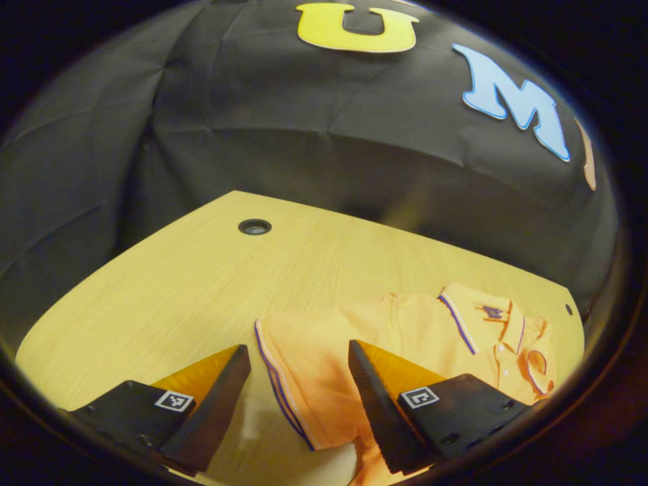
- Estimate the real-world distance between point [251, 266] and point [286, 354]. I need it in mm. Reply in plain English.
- In the real scene, point [251, 266] and point [286, 354] are separated by 142 mm, point to point.
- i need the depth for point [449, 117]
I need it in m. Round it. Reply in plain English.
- Measured from the camera, point [449, 117] is 0.32 m away.
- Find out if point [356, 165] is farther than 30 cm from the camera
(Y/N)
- Y
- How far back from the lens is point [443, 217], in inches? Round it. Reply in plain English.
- Looking through the camera, point [443, 217] is about 17 in away.
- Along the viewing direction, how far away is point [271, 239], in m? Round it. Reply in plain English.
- Point [271, 239] has a depth from the camera of 0.33 m.
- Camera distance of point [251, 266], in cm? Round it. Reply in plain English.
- The distance from the camera to point [251, 266] is 27 cm.
